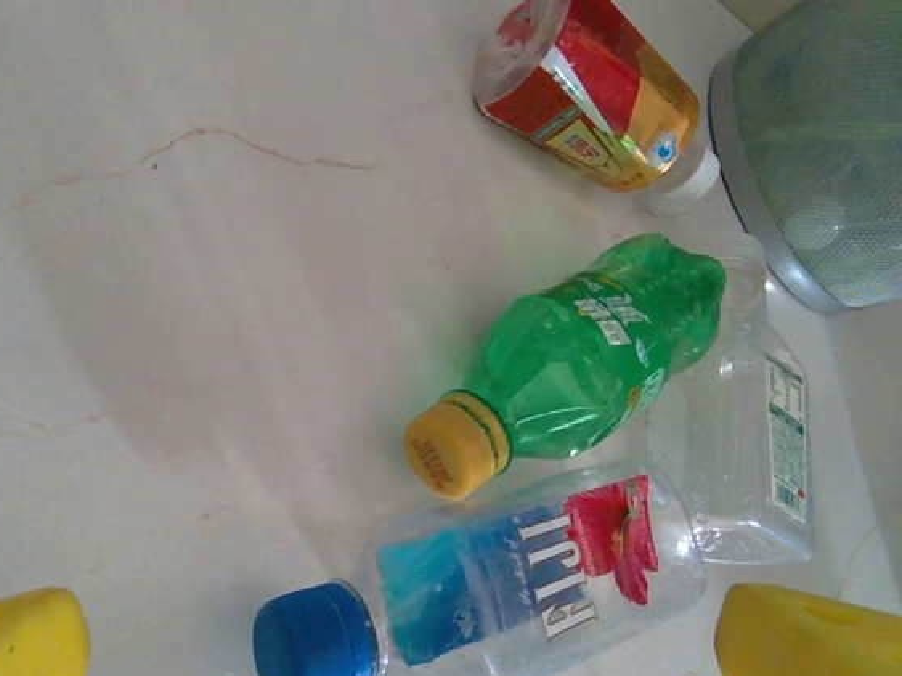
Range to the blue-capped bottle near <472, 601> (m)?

About 0.167 meters

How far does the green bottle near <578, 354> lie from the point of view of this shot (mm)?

About 211 millimeters

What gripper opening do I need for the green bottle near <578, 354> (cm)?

About 5.6 centimeters

